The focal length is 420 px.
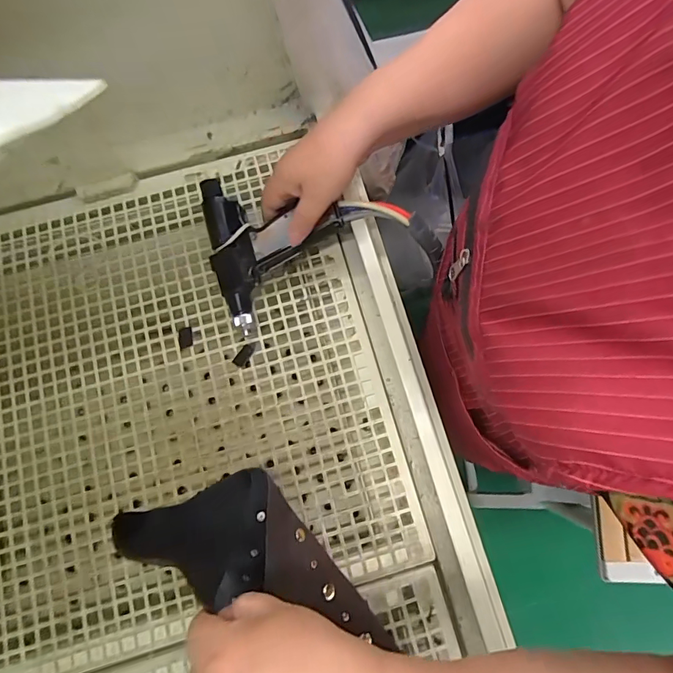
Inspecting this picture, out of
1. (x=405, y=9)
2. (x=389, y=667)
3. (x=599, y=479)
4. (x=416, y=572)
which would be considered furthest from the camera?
(x=405, y=9)

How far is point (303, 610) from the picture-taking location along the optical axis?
25.7 cm

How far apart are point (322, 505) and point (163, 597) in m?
0.156

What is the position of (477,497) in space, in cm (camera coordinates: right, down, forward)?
(33.7, 38.2, 102.8)

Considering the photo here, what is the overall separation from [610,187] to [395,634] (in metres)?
0.380

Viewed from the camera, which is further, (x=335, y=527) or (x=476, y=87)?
(x=335, y=527)

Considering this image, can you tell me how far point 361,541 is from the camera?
0.390 m

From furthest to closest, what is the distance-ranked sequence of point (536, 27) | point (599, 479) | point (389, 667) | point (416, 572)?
point (416, 572) > point (536, 27) > point (389, 667) > point (599, 479)

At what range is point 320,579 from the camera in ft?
1.131

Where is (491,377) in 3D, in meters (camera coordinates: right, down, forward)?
(0.087, 0.023, 0.237)

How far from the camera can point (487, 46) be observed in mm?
310

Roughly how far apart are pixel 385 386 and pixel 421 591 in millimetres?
177

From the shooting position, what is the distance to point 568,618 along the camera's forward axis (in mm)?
948

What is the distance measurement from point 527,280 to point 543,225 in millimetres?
30

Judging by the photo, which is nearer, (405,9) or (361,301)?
(361,301)

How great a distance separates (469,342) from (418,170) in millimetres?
492

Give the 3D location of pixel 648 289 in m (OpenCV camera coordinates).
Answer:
(0.122, -0.019, 0.161)

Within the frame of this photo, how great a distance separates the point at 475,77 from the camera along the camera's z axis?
1.063 feet

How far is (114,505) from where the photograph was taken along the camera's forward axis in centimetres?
40.0

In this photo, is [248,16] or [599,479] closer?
[599,479]

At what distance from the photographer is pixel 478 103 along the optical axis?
1.118 ft

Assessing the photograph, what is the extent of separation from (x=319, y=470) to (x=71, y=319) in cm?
28.8

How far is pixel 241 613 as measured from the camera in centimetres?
26.0
